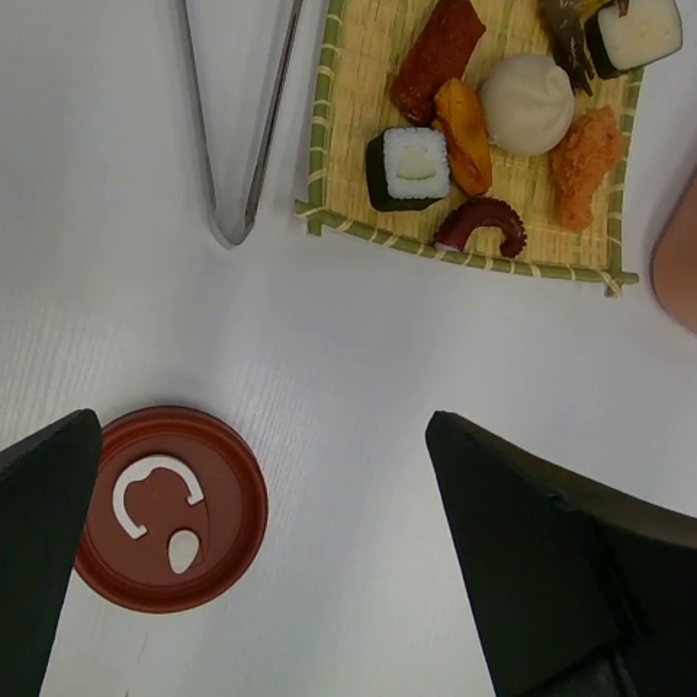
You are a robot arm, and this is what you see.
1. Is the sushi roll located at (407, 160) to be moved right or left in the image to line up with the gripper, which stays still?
left
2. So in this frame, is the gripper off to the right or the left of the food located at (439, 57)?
left
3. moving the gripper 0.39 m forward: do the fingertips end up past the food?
yes
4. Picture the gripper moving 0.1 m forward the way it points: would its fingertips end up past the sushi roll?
no
